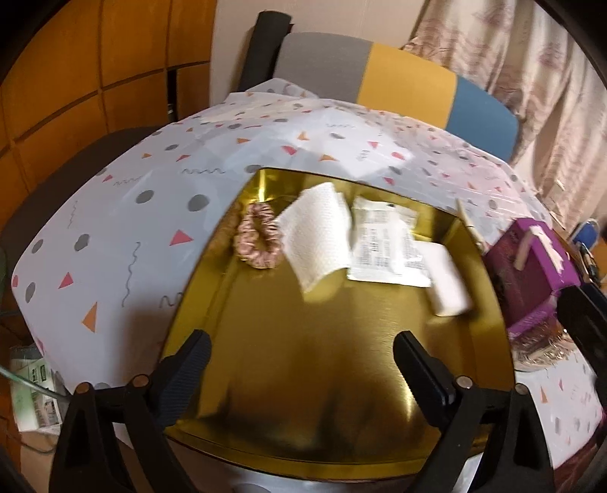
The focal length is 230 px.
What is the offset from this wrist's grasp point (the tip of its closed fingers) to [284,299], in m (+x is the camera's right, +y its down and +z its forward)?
(-0.015, -0.003, 0.081)

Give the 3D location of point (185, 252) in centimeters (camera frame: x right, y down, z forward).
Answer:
(-12.5, -1.4, 23.0)

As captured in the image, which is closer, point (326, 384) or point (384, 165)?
point (326, 384)

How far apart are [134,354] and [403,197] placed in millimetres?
340

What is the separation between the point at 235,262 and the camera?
23.0 cm

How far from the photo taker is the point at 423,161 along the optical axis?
53.8 centimetres

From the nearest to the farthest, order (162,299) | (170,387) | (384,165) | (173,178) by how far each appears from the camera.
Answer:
(170,387)
(162,299)
(173,178)
(384,165)

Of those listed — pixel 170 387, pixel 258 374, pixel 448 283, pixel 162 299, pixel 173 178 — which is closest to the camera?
pixel 170 387

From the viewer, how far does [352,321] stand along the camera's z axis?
0.206m

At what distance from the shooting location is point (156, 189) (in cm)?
29.5

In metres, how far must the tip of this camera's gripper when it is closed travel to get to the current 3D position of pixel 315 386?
0.070

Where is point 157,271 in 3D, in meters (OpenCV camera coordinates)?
(-0.150, 0.007, 0.210)

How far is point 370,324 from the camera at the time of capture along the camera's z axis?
206 millimetres

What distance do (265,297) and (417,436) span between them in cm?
18.9

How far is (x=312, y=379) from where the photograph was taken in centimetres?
16.8

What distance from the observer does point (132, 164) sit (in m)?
0.348

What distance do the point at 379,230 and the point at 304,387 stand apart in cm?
17.1

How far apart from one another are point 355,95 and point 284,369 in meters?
0.985

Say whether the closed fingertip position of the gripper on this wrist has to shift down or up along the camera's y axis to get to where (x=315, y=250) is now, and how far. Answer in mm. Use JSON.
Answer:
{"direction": "up", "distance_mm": 48}

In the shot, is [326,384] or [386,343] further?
[386,343]

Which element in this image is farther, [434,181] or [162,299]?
[434,181]

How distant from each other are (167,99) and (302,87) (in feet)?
2.216

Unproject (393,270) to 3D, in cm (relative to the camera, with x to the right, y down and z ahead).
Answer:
(9.0, 0.6, 21.5)

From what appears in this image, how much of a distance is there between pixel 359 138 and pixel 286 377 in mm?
497

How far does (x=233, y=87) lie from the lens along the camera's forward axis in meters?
1.040

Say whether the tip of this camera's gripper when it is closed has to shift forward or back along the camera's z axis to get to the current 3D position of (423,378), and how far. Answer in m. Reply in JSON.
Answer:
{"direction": "back", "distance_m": 0.056}

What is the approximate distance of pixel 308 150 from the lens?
39.8 cm
